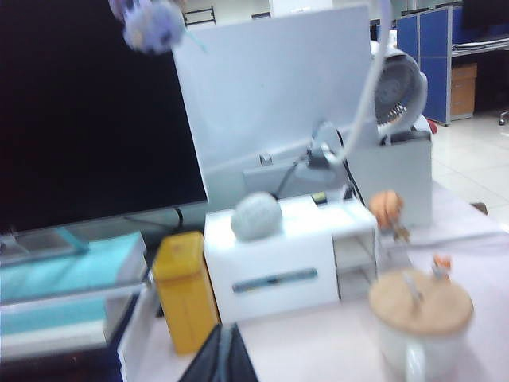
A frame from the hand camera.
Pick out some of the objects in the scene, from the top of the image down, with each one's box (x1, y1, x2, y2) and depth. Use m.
1. black monitor: [0, 0, 206, 235]; 0.435 m
2. blue office partition: [453, 7, 509, 44]; 3.957 m
3. blue office partition: [420, 8, 449, 58]; 4.107 m
4. blue office partition: [397, 15, 418, 60]; 4.537 m
5. white fan: [375, 46, 427, 136]; 0.986 m
6. blue office partition: [421, 57, 450, 123]; 4.248 m
7. wooden drawer cabinet: [451, 64, 477, 119]; 4.228 m
8. white round object: [231, 192, 282, 241]; 0.483 m
9. white desk organizer: [204, 197, 378, 323]; 0.495 m
10. yellow box: [153, 232, 219, 354]; 0.439 m
11. orange figurine: [432, 254, 451, 280]; 0.422 m
12. white mug with lid: [369, 269, 473, 382]; 0.363 m

